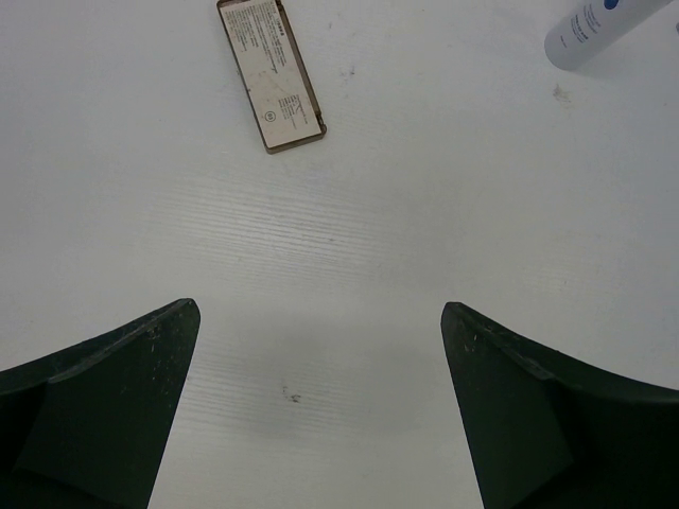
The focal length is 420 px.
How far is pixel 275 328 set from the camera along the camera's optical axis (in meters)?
0.329

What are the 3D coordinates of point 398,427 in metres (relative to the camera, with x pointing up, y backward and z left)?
(-0.136, -0.337, -0.052)

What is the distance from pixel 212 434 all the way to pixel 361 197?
8.71 inches

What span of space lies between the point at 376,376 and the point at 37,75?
35.6 centimetres

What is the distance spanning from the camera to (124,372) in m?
0.099

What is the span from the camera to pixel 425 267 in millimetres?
347

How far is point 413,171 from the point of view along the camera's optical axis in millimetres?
351

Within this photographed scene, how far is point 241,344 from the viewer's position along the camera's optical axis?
0.325 meters

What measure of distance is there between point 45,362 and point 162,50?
0.319 metres

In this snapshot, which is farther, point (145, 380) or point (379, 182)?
point (379, 182)

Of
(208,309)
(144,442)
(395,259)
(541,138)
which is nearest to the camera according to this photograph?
(144,442)

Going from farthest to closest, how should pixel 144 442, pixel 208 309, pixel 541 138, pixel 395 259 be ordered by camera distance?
pixel 541 138 → pixel 395 259 → pixel 208 309 → pixel 144 442

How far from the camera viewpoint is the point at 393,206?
34.7 centimetres

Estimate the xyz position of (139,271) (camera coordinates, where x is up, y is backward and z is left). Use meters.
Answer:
(-0.008, -0.319, 0.151)

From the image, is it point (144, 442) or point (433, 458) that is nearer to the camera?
point (144, 442)

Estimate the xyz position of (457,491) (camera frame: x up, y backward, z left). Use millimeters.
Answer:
(-190, -340, -101)

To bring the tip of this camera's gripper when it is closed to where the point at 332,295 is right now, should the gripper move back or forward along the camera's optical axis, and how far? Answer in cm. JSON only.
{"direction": "forward", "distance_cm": 18.7}

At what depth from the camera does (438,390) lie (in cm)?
34.3

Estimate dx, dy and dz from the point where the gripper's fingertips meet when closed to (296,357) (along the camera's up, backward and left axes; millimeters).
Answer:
(-60, -180, 25)

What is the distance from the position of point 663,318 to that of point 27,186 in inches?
21.57

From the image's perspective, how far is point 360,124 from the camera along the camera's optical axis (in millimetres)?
347

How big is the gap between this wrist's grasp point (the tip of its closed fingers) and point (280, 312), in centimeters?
18.6

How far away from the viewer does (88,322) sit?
312 mm

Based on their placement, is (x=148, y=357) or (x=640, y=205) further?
(x=640, y=205)

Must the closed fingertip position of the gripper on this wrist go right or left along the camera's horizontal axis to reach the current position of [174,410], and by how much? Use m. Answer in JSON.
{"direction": "left", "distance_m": 0.045}

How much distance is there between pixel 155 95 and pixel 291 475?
0.320 metres

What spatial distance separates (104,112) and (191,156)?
0.075m
